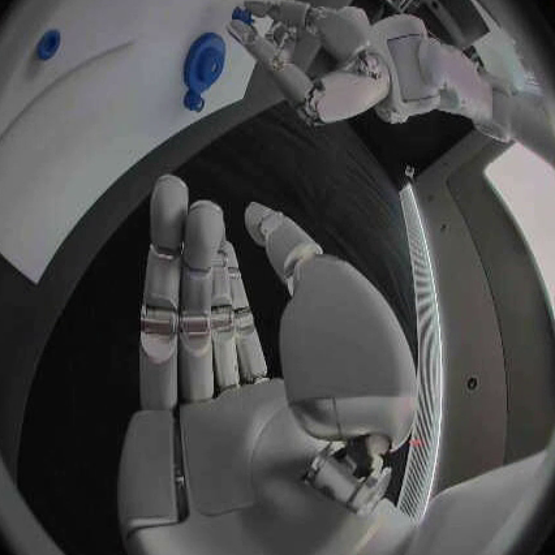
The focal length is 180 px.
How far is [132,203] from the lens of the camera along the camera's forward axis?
175mm

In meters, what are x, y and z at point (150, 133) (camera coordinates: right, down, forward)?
(-0.135, -0.126, 0.133)

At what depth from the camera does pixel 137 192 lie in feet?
0.571

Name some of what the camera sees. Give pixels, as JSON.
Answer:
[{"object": "board", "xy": [78, 124]}, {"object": "round blue knob", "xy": [206, 59]}]

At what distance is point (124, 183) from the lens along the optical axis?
142 millimetres

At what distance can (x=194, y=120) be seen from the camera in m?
0.191

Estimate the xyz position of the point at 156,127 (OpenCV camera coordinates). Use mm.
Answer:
(-130, -134, 136)

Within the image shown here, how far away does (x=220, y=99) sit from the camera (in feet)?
0.697

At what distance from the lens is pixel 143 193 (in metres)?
0.190

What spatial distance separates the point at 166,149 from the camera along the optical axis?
0.186 meters

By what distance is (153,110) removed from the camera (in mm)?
116
